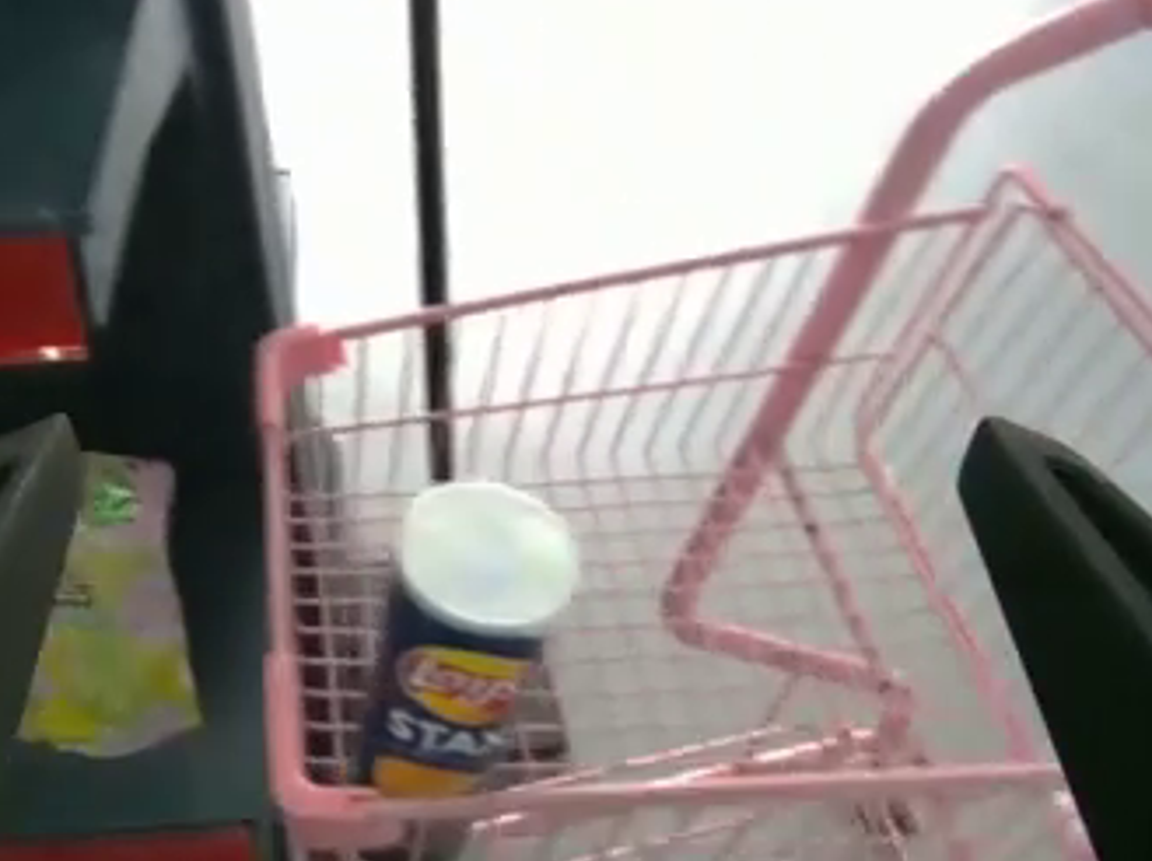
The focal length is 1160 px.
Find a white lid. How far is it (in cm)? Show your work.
Pixel: (488, 551)
Edge pixels: (400, 528), (576, 587)
Size in the image = √((576 - 400)² + (587 - 528)²) = 186 px
Real size ≈ 6.8 cm
Distance from the camera = focal length · real size / size in the image = 1160 · 6.8 / 186 = 42.4 cm
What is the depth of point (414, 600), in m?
0.42
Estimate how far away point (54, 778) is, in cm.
70.6
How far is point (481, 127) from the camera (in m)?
2.32
